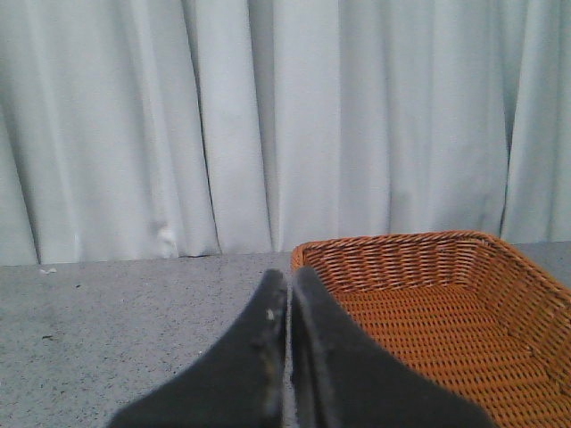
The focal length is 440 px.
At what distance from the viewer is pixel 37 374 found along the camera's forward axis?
1.417 feet

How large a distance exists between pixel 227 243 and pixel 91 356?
0.884 ft

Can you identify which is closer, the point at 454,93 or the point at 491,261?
the point at 491,261

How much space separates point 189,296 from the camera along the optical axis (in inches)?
22.37

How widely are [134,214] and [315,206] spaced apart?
277mm

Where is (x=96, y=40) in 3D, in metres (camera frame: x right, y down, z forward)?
(-0.256, -0.210, 0.600)

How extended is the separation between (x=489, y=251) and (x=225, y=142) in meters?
0.369

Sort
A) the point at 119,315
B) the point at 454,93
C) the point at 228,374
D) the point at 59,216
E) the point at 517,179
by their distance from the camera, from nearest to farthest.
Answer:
the point at 228,374 → the point at 119,315 → the point at 454,93 → the point at 517,179 → the point at 59,216

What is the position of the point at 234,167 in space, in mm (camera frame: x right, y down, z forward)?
(-75, -42, 637)

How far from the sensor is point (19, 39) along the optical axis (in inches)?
24.34

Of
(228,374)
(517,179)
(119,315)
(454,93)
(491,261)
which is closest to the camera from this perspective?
(228,374)

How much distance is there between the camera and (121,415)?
49 millimetres

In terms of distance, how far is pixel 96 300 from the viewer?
574mm

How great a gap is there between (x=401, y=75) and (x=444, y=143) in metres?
0.116

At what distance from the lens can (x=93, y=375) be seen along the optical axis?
0.425 metres

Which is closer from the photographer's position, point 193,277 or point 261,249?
point 193,277

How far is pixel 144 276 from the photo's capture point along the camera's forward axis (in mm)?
634

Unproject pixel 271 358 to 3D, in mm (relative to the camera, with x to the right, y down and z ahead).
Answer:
(-2, 25, 69)

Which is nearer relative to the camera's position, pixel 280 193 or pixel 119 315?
pixel 119 315

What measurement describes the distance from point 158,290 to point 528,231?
1.807 ft

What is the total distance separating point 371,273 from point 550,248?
12.26 inches

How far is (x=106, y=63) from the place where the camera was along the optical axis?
607mm

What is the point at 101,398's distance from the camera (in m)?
0.394
